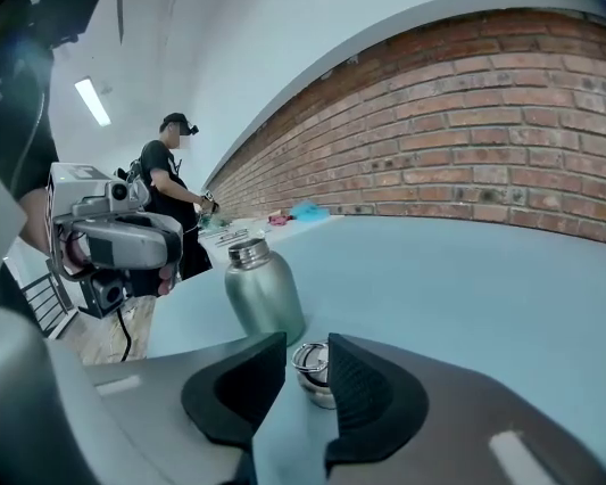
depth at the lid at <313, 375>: 109 millimeters
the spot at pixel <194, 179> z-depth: 3042 millimeters
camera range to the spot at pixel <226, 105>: 1155 millimeters
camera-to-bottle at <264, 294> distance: 156 millimeters
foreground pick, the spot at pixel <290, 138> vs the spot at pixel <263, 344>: the spot at pixel <263, 344>
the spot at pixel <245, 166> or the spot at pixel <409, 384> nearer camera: the spot at pixel <409, 384>
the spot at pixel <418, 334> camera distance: 146 millimeters
